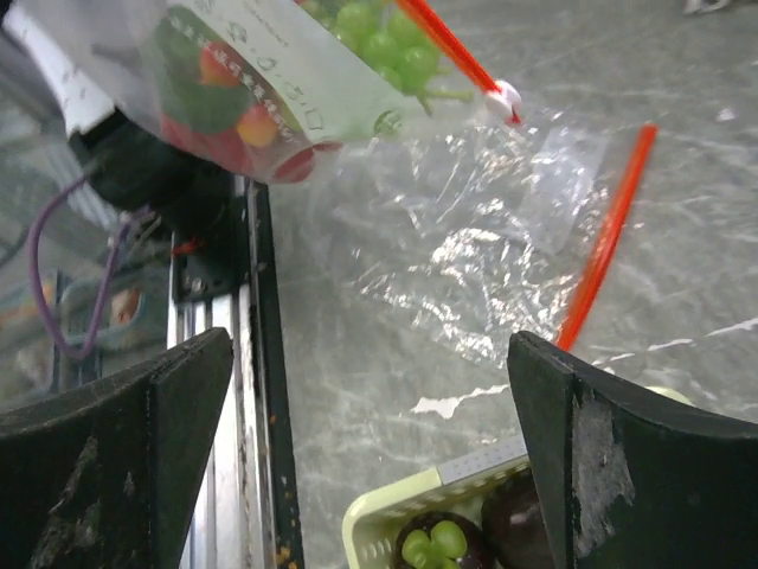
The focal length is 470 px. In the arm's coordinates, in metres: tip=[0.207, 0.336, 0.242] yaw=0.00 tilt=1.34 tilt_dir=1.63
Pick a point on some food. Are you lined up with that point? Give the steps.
Food: pixel (438, 539)
Spot straight below the gripper: (459, 432)
Error right in the picture: about -0.009 m
Error up in the picture: about -0.068 m
Picture right, in the arm's axes = (cos(yaw), sin(yaw)) = (cos(0.00), sin(0.00)) = (1.000, 0.000)
Picture up, in the arm's axes = (-sin(yaw), cos(yaw)) = (0.000, 1.000)
Move = error right * picture right + error up * picture up = -0.009 * (1.000, 0.000) + (-0.068) * (0.000, 1.000) = (-0.009, -0.068) m
Goal = tip + move = (0.207, 0.336) + (-0.009, -0.068) = (0.198, 0.268) m
Length of the move = sqrt((-0.009)^2 + (-0.068)^2) = 0.069 m
Lined up (within 0.02 m)? 0.069 >= 0.02, so no
